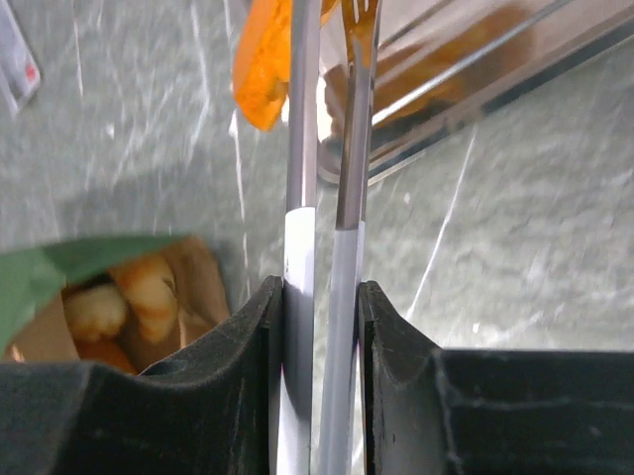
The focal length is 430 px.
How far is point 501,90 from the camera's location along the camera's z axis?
0.277m

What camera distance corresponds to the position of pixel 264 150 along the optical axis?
38.6 cm

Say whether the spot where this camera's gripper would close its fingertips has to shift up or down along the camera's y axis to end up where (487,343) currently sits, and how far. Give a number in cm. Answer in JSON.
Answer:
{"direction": "down", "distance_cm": 5.9}

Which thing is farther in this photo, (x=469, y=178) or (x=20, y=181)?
(x=20, y=181)

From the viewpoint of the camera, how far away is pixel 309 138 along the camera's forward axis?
0.452ft

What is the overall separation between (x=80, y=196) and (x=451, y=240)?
447 millimetres

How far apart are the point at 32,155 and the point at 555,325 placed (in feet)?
2.065

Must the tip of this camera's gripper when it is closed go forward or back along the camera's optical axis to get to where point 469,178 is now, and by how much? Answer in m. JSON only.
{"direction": "forward", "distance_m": 0.148}

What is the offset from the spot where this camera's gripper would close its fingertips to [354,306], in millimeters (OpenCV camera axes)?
(10, 7, 6)

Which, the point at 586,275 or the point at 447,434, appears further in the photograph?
the point at 586,275

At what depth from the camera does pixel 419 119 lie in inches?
12.11

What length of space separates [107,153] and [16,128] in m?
0.191

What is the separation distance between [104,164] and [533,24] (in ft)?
1.483

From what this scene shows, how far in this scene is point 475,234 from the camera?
0.982ft

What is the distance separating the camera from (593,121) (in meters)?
0.253

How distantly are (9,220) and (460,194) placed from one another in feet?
2.054

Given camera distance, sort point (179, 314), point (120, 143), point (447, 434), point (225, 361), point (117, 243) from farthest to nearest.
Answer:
1. point (120, 143)
2. point (179, 314)
3. point (117, 243)
4. point (225, 361)
5. point (447, 434)

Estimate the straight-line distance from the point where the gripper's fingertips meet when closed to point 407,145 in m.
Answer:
0.196

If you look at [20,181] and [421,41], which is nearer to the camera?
[421,41]

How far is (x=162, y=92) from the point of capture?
0.441 metres

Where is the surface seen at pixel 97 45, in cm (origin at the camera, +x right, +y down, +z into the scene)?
(-24.0, -21.1, 48.2)

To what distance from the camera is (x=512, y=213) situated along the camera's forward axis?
0.285 metres

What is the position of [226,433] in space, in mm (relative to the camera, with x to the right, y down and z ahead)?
(-13, 29, 64)

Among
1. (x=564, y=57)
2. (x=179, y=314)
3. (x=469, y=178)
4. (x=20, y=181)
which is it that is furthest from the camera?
(x=20, y=181)

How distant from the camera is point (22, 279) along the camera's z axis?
40.2cm

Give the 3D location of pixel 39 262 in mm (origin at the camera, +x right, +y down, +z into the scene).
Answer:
(-237, 21, 380)

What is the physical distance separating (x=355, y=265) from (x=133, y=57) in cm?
41.6
